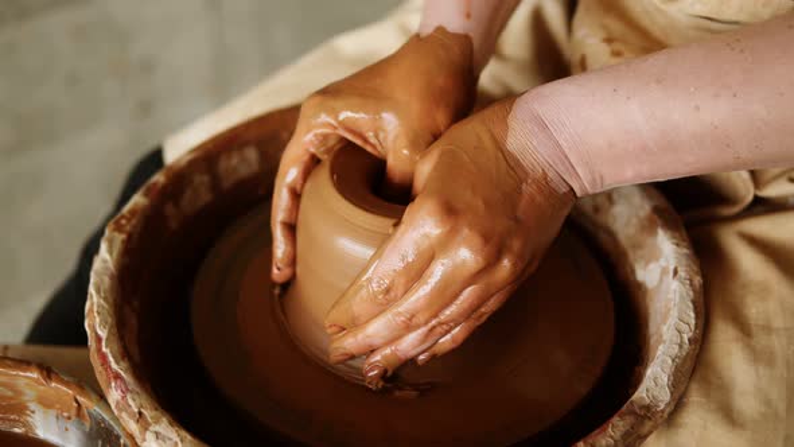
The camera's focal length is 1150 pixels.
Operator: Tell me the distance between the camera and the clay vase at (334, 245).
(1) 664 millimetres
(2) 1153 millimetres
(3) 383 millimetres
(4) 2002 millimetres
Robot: 1
